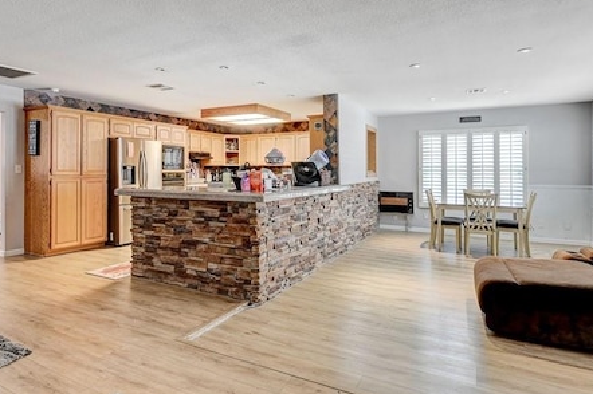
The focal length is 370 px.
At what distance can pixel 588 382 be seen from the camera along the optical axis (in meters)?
2.39

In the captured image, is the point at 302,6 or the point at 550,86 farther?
the point at 550,86

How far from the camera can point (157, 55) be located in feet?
12.1

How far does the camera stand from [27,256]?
5.25 metres

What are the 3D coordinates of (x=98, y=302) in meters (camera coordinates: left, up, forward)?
(1.90, -1.00, 3.51)

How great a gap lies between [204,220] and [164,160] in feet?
11.0

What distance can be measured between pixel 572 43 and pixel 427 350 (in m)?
3.10

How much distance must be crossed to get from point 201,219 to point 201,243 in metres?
0.25

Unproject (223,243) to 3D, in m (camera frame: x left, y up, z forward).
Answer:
(0.75, -0.46, 3.74)

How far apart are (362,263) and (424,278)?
3.02 feet

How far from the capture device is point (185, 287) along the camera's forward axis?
4.00 m

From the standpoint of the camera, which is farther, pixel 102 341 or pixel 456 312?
pixel 456 312

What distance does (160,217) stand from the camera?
4149mm

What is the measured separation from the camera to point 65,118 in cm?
531

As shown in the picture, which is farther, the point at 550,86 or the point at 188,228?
the point at 550,86

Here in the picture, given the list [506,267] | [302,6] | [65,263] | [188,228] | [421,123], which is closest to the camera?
[302,6]

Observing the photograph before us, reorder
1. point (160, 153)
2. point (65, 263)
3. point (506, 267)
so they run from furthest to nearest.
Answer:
point (160, 153), point (65, 263), point (506, 267)

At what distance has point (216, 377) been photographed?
7.58ft

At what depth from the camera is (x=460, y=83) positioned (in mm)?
5083

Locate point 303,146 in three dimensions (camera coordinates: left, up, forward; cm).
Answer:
(-14, 114, 827)

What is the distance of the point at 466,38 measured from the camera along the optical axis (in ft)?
10.9

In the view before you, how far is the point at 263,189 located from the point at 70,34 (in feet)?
7.37

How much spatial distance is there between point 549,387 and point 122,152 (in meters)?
5.92
